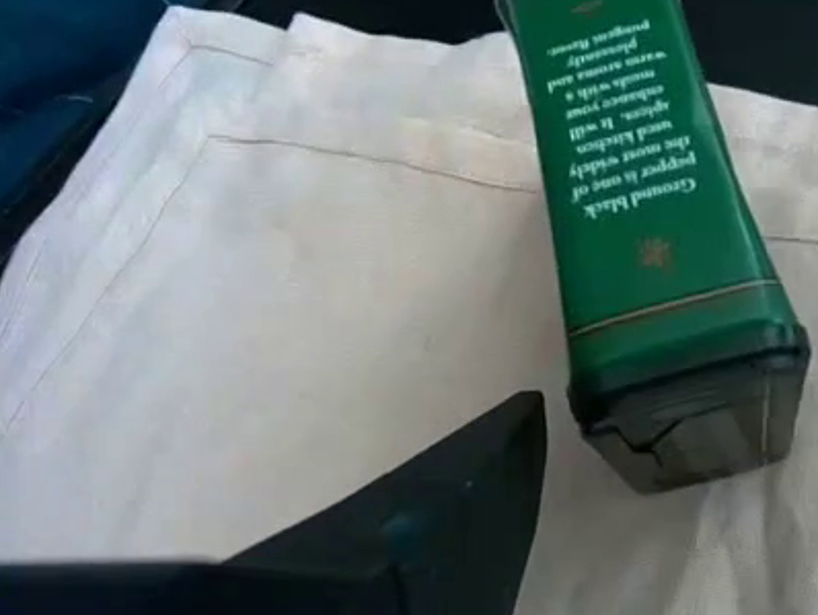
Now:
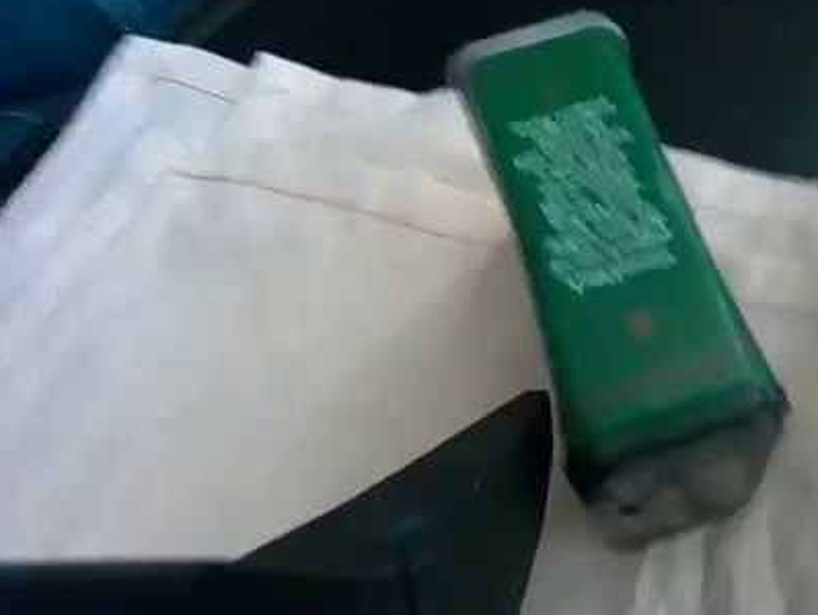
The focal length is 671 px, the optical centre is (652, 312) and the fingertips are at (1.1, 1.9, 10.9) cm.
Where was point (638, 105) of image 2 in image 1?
[677, 23]
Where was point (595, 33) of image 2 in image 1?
out of view
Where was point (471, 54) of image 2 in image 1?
out of view
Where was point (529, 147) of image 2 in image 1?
[563, 71]
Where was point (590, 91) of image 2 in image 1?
[628, 10]
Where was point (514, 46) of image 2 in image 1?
out of view
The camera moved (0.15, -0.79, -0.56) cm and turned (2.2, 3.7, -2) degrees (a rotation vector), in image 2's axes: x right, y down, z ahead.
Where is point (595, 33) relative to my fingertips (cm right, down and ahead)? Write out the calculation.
Match in image 1: out of view, so can't triangulate
Depth by eye ~ 12.3 cm
Right of the camera = (x - centre x) * depth / focal length = (595 - 652) * 12.3 / 671 = -1.0 cm
Down from the camera = (y - centre y) * depth / focal length = (33 - 312) * 12.3 / 671 = -5.1 cm
Offset = (right, down, depth) - fingertips = (-1.0, -5.1, 12.3) - (1.1, 1.9, 10.9) = (-2.1, -7.0, 1.4) cm
Would the fingertips close on that exact spot? no
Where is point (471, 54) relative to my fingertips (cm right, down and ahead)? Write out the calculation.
Match in image 1: out of view, so can't triangulate
Depth by eye ~ 12.4 cm
Right of the camera = (x - centre x) * depth / focal length = (471 - 652) * 12.4 / 671 = -3.3 cm
Down from the camera = (y - centre y) * depth / focal length = (54 - 312) * 12.4 / 671 = -4.8 cm
Offset = (right, down, depth) - fingertips = (-3.3, -4.8, 12.4) - (1.1, 1.9, 10.9) = (-4.4, -6.7, 1.5) cm
Would the fingertips close on that exact spot? no
